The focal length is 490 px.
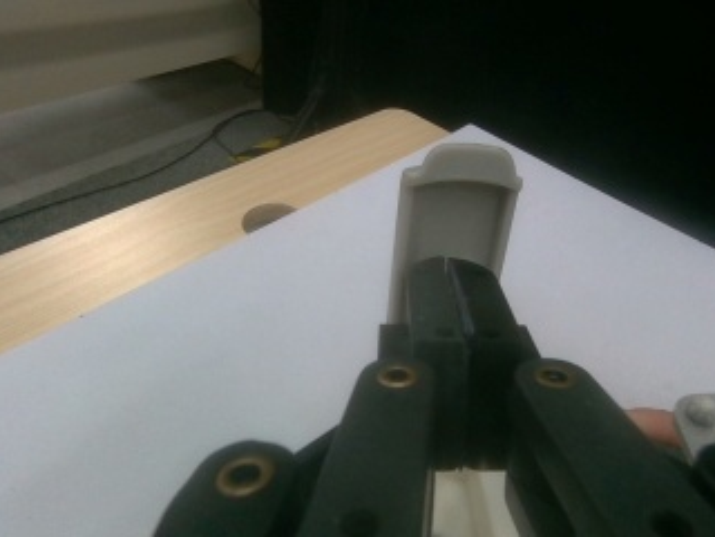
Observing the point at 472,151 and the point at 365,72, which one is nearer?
the point at 472,151

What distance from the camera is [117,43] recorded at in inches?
53.36

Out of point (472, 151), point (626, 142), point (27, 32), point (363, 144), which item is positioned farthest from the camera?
point (27, 32)

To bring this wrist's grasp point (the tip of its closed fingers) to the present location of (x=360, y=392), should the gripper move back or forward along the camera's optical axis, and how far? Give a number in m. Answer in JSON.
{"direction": "back", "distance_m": 0.043}

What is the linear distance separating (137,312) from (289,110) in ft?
5.146

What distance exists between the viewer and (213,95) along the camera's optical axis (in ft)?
6.288

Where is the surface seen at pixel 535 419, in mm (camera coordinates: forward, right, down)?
(63, 24, 20)

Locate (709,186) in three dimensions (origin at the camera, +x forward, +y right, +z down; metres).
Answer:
(0.745, 0.577, -0.134)

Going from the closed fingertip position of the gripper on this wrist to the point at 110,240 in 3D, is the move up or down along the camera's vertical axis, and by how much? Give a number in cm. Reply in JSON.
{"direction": "up", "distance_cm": 2.8}

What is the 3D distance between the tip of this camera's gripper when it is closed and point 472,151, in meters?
0.042

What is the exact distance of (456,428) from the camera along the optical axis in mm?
80

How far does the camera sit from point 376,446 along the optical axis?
0.193 ft

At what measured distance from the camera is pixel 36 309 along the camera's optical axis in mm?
323

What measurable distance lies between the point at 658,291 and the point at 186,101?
1848 mm

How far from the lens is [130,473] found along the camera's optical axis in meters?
0.233

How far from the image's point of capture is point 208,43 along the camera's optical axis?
1552mm

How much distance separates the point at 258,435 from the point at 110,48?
1427 mm

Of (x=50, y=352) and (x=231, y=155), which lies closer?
(x=50, y=352)

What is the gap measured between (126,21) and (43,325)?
1.302m

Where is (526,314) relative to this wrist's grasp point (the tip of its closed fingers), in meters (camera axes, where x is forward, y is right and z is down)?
(0.214, 0.097, 0.024)

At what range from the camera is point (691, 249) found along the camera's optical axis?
396mm

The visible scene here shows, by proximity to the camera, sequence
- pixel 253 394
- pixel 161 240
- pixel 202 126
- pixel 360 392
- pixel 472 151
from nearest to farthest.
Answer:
pixel 360 392 → pixel 472 151 → pixel 253 394 → pixel 161 240 → pixel 202 126

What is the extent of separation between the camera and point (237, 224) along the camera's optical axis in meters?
0.398

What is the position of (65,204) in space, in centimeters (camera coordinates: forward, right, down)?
(140.9, -80.4, -17.7)

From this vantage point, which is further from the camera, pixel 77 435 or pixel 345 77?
pixel 345 77

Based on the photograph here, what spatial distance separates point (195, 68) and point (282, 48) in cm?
63.8

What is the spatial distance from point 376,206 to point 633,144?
64.8cm
